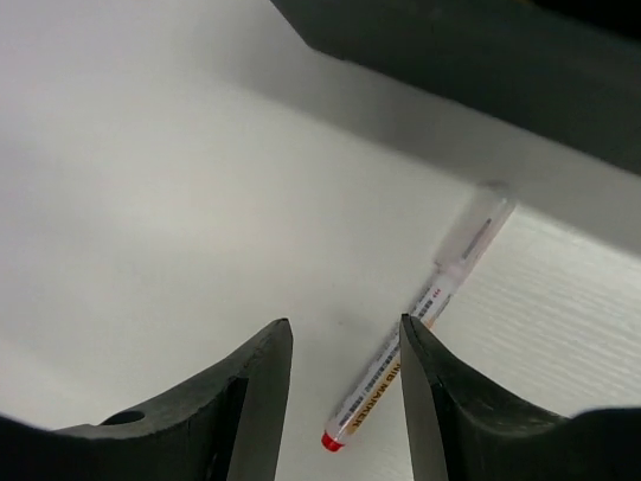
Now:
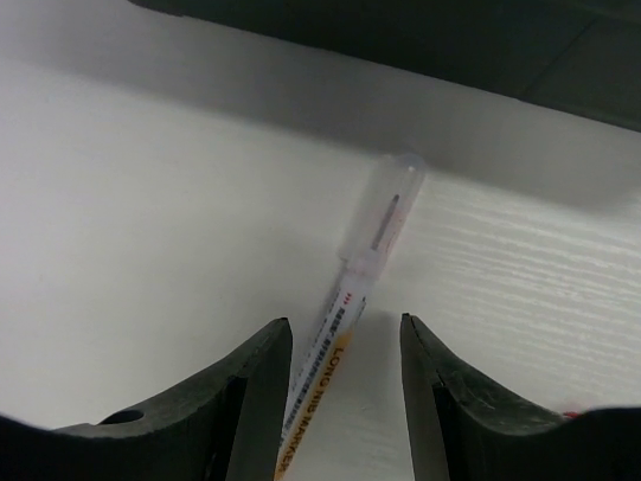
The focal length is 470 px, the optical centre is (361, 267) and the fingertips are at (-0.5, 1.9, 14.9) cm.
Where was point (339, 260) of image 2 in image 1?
[433, 263]
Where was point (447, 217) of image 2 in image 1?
[526, 243]
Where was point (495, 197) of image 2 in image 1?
[569, 233]
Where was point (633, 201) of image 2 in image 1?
out of view
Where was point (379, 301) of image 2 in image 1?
[459, 302]
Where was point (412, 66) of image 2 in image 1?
[517, 121]
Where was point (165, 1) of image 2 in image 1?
[333, 47]
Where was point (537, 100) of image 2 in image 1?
[619, 163]
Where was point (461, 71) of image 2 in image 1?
[557, 132]
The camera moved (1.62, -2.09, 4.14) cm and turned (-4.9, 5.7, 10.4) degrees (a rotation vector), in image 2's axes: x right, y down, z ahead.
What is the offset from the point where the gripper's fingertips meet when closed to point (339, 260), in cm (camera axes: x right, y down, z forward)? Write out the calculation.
Same point in image 1: (433, 263)
Lens distortion: small
With the camera's turn undone = (433, 263) rotated by (4.9, -5.7, -10.4) degrees = (381, 214)
Parallax in y = 214 - 260 = -46 px
Pixels from centre = 214 - 267 = -53 px
Depth = (focal length * move down - pixels from centre * move ahead) / parallax = (470 * (-2.09) - (-53) * 4.14) / (-46) = (-982.3 - (-219.42)) / (-46) = -762.88 / (-46) = 16.6 cm
Right of the camera = (x - centre x) * depth / focal length = (339 - 361) * 16.6 / 470 = -0.8 cm
Down from the camera = (y - centre y) * depth / focal length = (260 - 267) * 16.6 / 470 = -0.2 cm
From the fingertips = (right, down, depth) - fingertips = (-0.8, -0.2, 16.6) - (-0.5, 1.9, 14.9) = (-0.3, -2.1, 1.7) cm
Would the fingertips close on that exact spot? no
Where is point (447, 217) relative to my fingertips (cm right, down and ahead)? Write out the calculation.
Same point in image 1: (526, 243)
Lens distortion: small
With the camera's turn undone = (526, 243) rotated by (4.9, -5.7, -10.4) degrees = (466, 179)
Parallax in y = 179 - 217 = -38 px
Pixels from centre = 179 - 267 = -88 px
Depth = (focal length * move down - pixels from centre * move ahead) / parallax = (470 * (-2.09) - (-88) * 4.14) / (-38) = (-982.3 - (-364.32)) / (-38) = -617.98 / (-38) = 16.3 cm
Right of the camera = (x - centre x) * depth / focal length = (447 - 361) * 16.3 / 470 = 3.0 cm
Down from the camera = (y - centre y) * depth / focal length = (217 - 267) * 16.3 / 470 = -1.7 cm
From the fingertips = (right, down, depth) - fingertips = (3.0, -1.7, 16.3) - (-0.5, 1.9, 14.9) = (3.5, -3.6, 1.4) cm
Would the fingertips close on that exact spot? no
